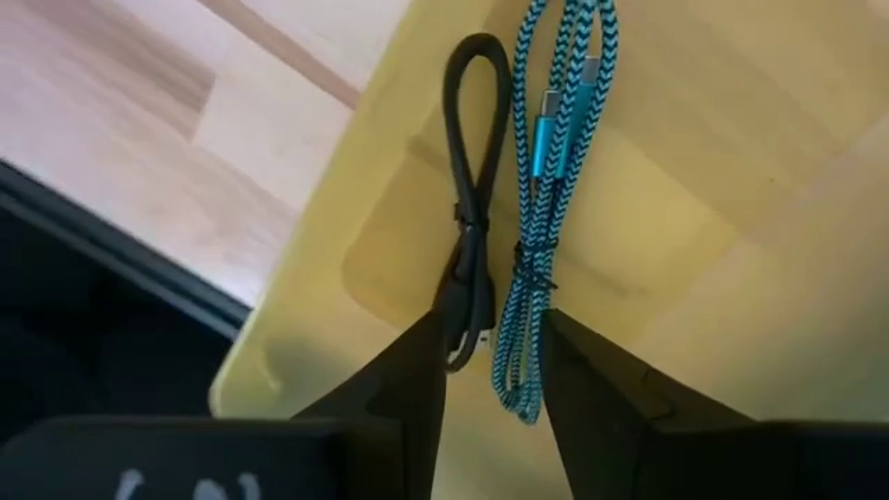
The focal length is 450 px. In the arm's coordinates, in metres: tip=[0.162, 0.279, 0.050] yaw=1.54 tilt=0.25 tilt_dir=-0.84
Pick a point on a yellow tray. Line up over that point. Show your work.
Yellow tray: at (667, 209)
Spot straight below the gripper: (507, 239)
Offset right in the image: about 0.048 m
Offset up in the image: about 0.012 m
Image right, in the arm's axes = (cos(yaw), sin(yaw)) = (cos(1.54), sin(1.54)) = (0.031, 1.000)
Image up, in the arm's axes = (-sin(yaw), cos(yaw)) = (-1.000, 0.031)
Move = offset right * image right + offset up * image up = 0.048 * (0.031, 1.000) + 0.012 * (-1.000, 0.031) = (-0.011, 0.048) m
Target = tip + move = (0.162, 0.279) + (-0.011, 0.048) = (0.151, 0.327) m
Distance to move = sqrt((-0.011)^2 + 0.048^2) = 0.049 m
Lined up to begin with (within 0.02 m)? 0.049 >= 0.02, so no
